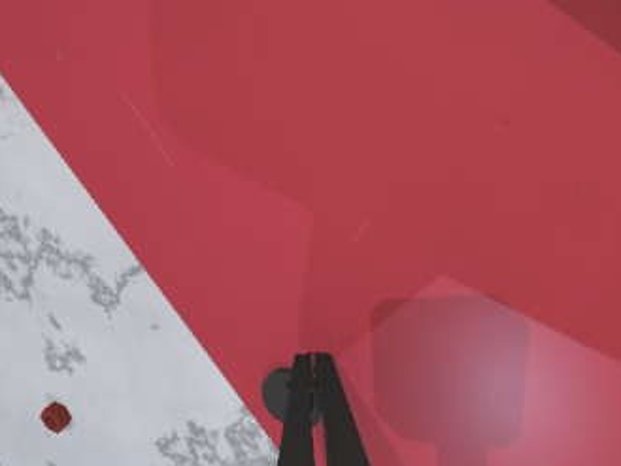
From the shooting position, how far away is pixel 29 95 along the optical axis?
0.562 ft

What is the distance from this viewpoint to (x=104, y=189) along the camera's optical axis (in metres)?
0.17

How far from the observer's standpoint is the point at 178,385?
198 mm

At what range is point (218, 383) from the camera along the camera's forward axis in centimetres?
18.8

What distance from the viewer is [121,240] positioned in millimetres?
180

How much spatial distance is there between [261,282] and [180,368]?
62 millimetres

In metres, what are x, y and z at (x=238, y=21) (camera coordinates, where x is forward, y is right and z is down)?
(0.133, -0.020, -0.058)

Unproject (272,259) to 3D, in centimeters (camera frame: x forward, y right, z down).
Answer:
(15.8, -1.3, 0.9)

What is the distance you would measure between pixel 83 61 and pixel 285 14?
0.07 meters

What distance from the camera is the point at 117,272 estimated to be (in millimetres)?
187

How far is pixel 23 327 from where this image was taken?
0.23 meters

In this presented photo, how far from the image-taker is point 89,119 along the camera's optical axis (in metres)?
0.17
